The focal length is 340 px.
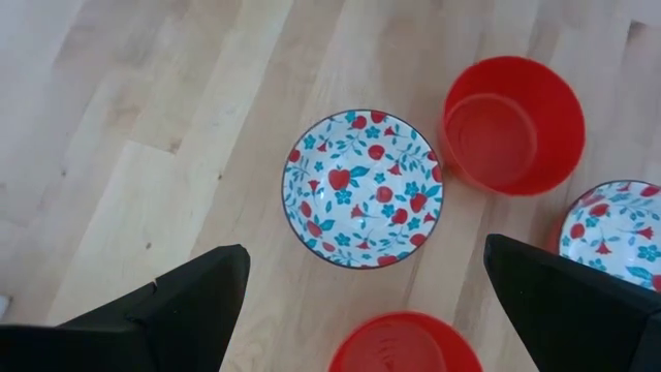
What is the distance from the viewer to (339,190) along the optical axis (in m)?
0.290

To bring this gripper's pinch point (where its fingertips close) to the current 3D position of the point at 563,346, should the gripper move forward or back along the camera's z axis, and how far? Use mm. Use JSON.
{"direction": "back", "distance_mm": 34}

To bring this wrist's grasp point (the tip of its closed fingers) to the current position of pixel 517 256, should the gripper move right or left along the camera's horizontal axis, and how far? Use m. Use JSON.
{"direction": "right", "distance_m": 0.040}

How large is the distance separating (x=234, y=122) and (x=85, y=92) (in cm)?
14.1

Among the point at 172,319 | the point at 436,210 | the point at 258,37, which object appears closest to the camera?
the point at 172,319

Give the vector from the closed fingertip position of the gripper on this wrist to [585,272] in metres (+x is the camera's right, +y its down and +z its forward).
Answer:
(0.048, 0.000, -0.034)

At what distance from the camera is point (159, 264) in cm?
28.4

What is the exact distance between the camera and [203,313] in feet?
0.256

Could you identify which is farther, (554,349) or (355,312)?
(355,312)

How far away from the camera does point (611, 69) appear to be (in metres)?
0.329

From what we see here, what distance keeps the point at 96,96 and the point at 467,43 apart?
354 millimetres

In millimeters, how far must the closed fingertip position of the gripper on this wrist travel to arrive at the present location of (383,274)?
193

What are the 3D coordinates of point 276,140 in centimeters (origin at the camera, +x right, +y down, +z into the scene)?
(-5.2, -4.5, 30.5)

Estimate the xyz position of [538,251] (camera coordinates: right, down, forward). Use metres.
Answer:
(0.055, 0.017, 0.089)

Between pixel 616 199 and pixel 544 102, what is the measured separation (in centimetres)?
9.8

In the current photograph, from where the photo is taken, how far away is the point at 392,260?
9.41 inches

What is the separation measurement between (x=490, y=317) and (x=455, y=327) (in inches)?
1.24

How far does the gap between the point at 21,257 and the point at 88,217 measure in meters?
0.062

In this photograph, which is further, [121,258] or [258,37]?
[258,37]

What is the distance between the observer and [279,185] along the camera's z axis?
299 mm

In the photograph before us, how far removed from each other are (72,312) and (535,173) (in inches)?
16.38

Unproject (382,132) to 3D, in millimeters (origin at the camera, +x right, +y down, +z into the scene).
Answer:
(40, -45, 268)

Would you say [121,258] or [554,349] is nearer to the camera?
[554,349]

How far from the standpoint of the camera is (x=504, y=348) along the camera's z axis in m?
0.286

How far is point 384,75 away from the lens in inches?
12.53

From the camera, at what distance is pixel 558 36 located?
33.2 centimetres

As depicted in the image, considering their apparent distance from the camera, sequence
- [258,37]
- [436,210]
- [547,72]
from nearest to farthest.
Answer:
1. [436,210]
2. [547,72]
3. [258,37]
